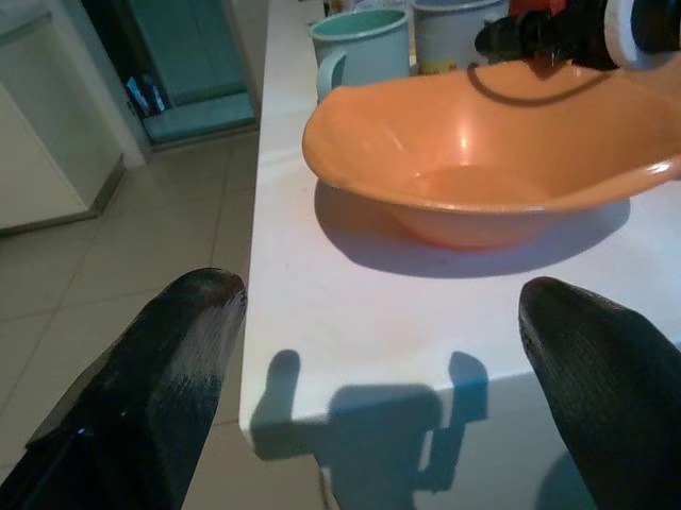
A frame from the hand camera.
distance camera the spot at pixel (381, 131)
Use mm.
277 millimetres

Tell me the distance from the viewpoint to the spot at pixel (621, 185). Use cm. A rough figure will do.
17 centimetres

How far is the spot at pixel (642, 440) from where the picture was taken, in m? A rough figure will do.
0.06 metres

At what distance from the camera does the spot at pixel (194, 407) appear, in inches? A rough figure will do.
3 inches

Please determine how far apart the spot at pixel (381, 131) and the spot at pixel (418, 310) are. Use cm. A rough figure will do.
13 centimetres

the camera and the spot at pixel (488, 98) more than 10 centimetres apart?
yes

